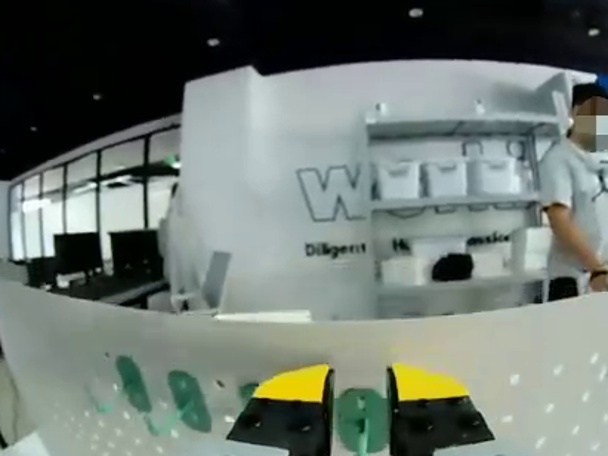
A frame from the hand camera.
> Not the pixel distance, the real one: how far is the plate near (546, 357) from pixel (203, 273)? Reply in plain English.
distance from the plate near (546, 357) to pixel (203, 273) is roughly 9 feet
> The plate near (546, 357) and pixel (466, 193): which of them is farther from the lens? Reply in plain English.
As for the plate near (546, 357) and pixel (466, 193), the farther away is pixel (466, 193).
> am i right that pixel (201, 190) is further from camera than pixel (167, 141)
no
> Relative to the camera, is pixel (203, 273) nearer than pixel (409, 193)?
no
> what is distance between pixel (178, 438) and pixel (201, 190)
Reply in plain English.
Pixel (178, 438) and pixel (201, 190) are 9 feet apart.
